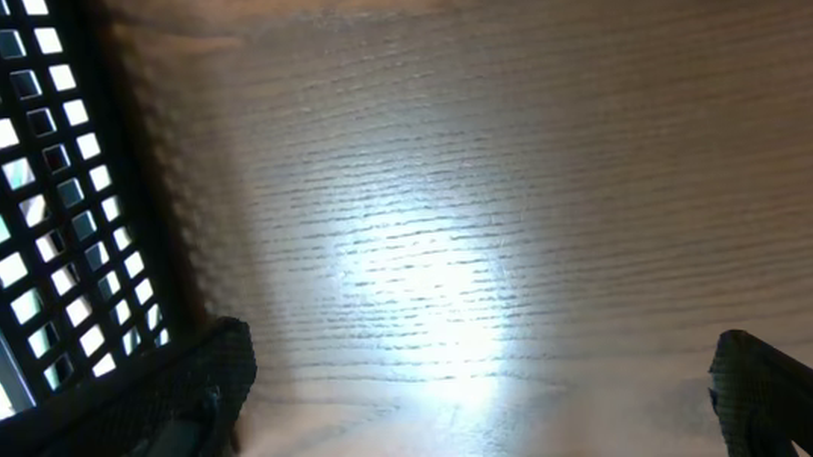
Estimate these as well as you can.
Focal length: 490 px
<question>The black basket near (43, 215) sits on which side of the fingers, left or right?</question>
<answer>left</answer>
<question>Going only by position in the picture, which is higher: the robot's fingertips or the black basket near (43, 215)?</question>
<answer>the black basket near (43, 215)</answer>
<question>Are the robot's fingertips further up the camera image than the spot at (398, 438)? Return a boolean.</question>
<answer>true</answer>
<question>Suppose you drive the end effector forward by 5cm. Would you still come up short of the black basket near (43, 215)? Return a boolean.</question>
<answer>true</answer>
